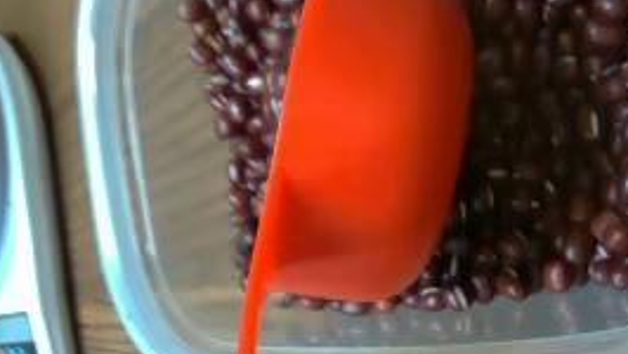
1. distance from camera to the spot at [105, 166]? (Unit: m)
0.186 m.
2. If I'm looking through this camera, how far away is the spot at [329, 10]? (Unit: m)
0.128 m.
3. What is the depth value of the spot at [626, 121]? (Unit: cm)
14.4 cm.
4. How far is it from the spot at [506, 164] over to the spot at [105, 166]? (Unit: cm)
9.4 cm.
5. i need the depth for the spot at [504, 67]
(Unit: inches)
6.3 in.
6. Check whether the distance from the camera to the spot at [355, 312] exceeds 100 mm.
Yes.
